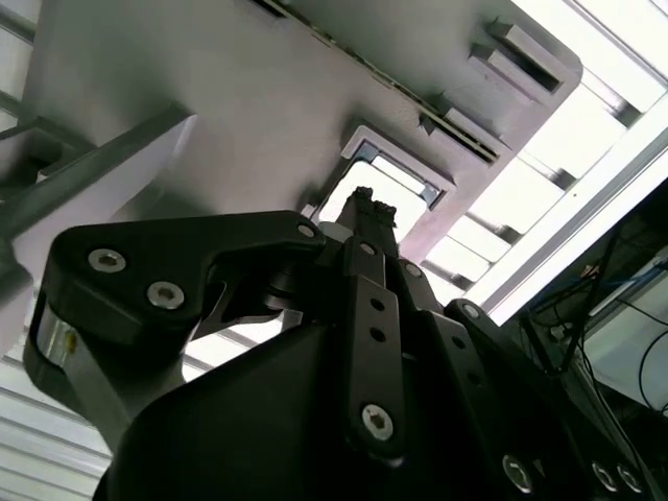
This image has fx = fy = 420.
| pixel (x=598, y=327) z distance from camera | 1157 mm |
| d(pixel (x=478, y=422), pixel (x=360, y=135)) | 144 mm |
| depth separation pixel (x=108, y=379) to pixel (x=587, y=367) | 1069 mm |
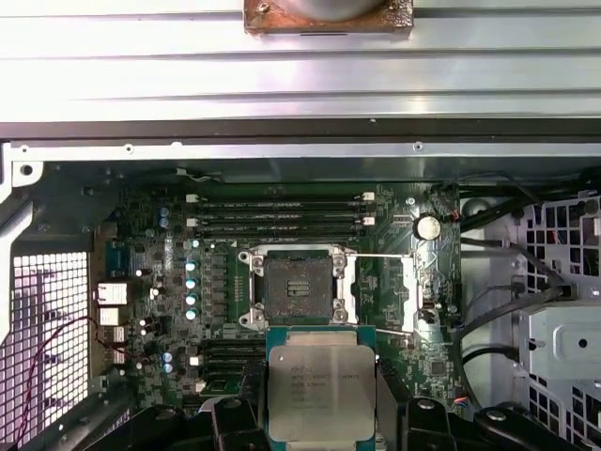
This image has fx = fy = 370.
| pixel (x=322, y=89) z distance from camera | 173 mm |
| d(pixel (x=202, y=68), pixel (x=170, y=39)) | 19 mm |
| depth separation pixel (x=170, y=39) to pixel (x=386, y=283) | 156 mm |
